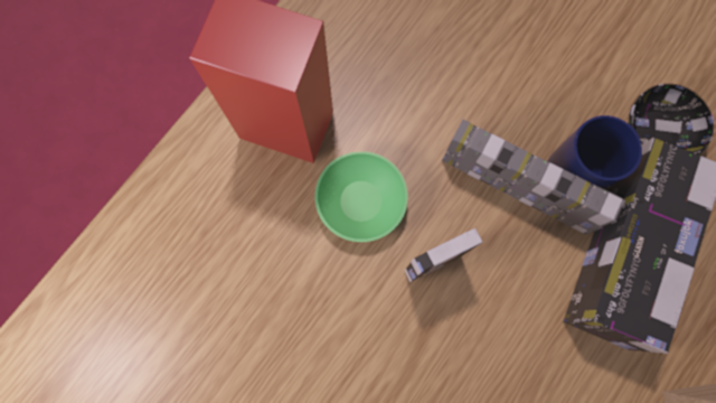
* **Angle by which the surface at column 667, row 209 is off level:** 0 degrees
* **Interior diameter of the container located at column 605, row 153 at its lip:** 7.3 cm
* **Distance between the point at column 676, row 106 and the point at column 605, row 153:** 13.3 cm
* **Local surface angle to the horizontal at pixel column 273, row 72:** 0 degrees
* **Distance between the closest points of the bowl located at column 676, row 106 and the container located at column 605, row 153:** 3.8 cm
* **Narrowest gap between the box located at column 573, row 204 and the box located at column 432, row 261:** 9.3 cm
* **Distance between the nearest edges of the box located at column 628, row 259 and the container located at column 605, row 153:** 1.1 cm
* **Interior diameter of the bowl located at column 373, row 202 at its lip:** 11.1 cm
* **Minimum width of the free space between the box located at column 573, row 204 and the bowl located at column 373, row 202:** 6.3 cm
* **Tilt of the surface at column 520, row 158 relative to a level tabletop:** 0 degrees
